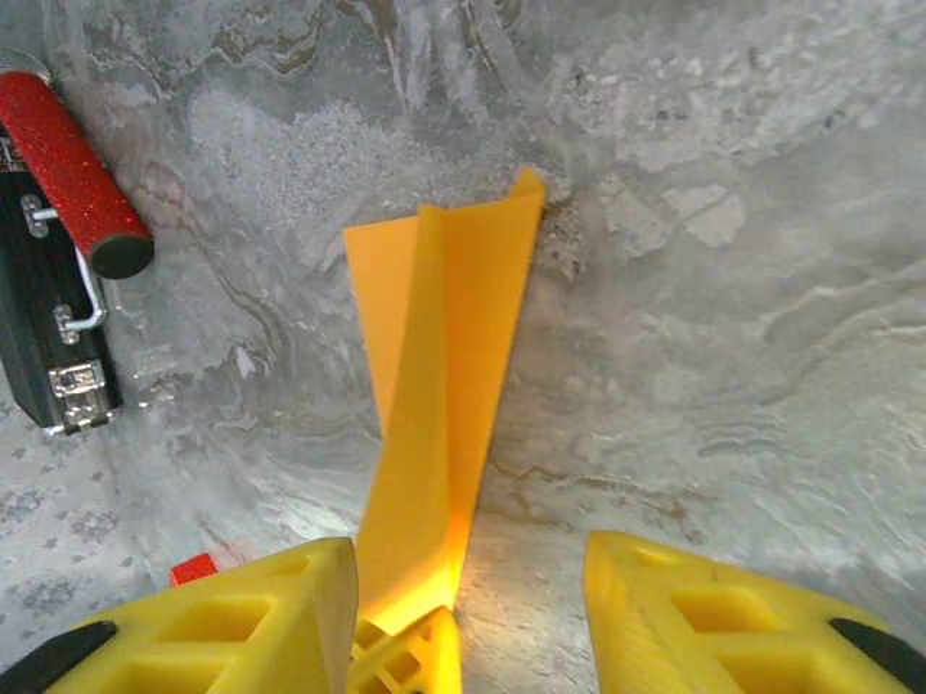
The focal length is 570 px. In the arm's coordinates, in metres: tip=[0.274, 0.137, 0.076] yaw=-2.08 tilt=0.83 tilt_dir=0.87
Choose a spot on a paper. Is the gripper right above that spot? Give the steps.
Paper: pixel (442, 376)
Spot straight below the gripper: (661, 439)
Gap right in the picture ≈ -0.069 m
Gap up in the picture ≈ 0.000 m
Picture right, in the arm's axes = (cos(yaw), sin(yaw)) = (cos(-2.08), sin(-2.08)) = (-0.487, -0.873)
Picture up, in the arm's axes = (-sin(yaw), cos(yaw)) = (0.873, -0.487)
Move = gap right × picture right + gap up × picture up = -0.069 × (-0.487, -0.873) + 0.000 × (0.873, -0.487) = (0.034, 0.060) m
Target = tip + move = (0.274, 0.137) + (0.034, 0.060) = (0.308, 0.197) m
Length of the move = √(0.034² + 0.060²) = 0.069 m
Lined up (within 0.02 m)? 0.069 ≥ 0.02, so no
